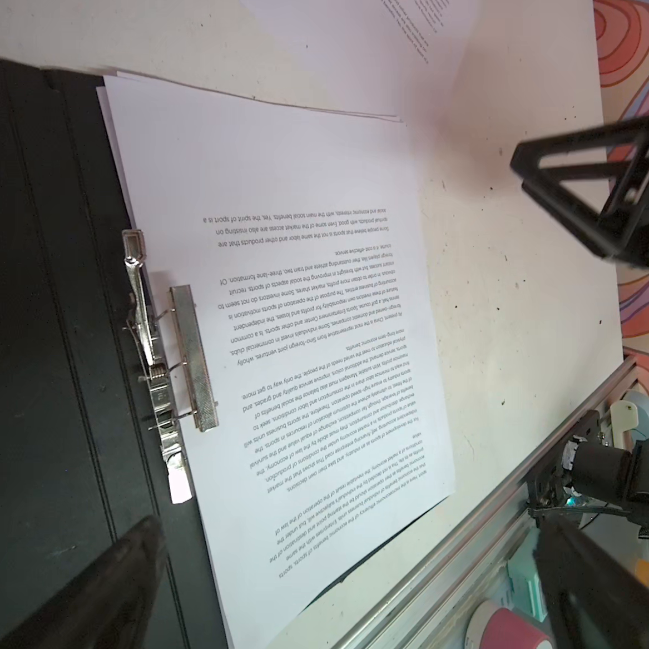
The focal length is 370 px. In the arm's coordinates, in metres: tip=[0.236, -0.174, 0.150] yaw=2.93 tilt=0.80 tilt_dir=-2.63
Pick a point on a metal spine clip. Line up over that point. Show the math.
Metal spine clip: pixel (193, 357)
Where the gripper would land: (188, 435)
Error right in the image ~ -0.003 m
Error up in the image ~ 0.040 m
Image right, in the arm's axes = (cos(yaw), sin(yaw)) = (cos(2.93), sin(2.93)) = (-0.978, 0.210)
Image up, in the arm's axes = (-sin(yaw), cos(yaw)) = (-0.210, -0.978)
Move = error right * image right + error up * image up = -0.003 * (-0.978, 0.210) + 0.040 * (-0.210, -0.978) = (-0.005, -0.040) m
Goal = tip + move = (0.236, -0.174) + (-0.005, -0.040) = (0.231, -0.214) m
Length of the move = sqrt((-0.005)**2 + (-0.040)**2) = 0.040 m
Lined up to begin with (within 0.02 m)? 0.040 >= 0.02, so no
